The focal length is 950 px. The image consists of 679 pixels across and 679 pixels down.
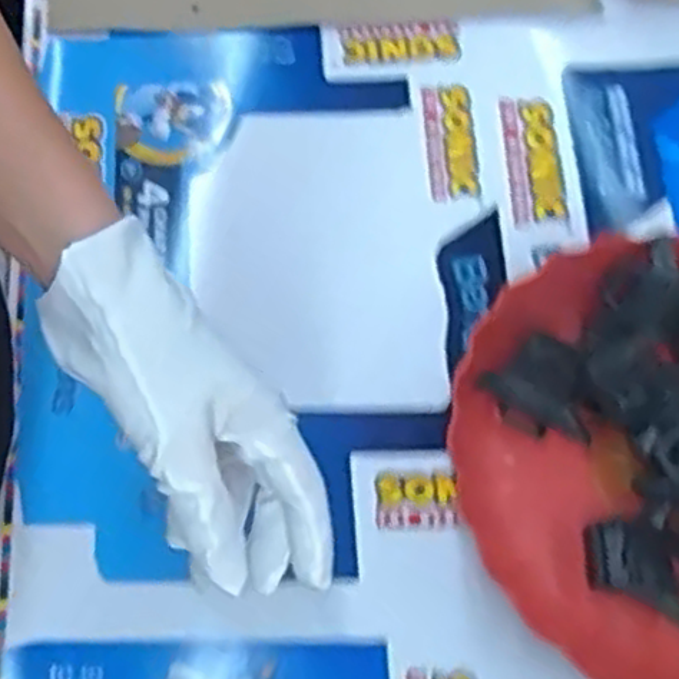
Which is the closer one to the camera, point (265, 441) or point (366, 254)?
point (265, 441)

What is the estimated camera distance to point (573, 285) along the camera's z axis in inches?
22.68

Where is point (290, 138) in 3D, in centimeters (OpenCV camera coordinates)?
(-3.2, -13.1, 61.2)

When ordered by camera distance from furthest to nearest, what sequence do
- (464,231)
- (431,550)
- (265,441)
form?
1. (464,231)
2. (431,550)
3. (265,441)

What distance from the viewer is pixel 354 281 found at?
0.59 meters

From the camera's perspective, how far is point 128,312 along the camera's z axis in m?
0.33

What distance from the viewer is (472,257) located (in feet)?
1.98

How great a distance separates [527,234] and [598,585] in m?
0.20

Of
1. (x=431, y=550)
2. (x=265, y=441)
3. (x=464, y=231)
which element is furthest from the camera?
(x=464, y=231)

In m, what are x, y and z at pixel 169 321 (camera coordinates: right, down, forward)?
(-0.062, -0.007, 0.341)

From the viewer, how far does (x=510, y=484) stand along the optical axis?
57.3cm

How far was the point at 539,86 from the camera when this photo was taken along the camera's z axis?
0.64m

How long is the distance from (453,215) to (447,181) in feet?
0.08

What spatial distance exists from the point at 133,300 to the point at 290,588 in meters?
0.26

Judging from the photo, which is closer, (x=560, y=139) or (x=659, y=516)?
(x=659, y=516)

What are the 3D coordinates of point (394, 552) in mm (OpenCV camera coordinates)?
(27, 115, 552)

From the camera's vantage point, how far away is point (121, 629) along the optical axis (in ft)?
1.72

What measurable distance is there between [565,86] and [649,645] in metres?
0.34

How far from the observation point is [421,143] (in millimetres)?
622

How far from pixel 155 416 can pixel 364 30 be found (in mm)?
390

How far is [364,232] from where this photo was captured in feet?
1.97

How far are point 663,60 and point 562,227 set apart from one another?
5.67 inches

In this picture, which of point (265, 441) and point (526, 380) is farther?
point (526, 380)
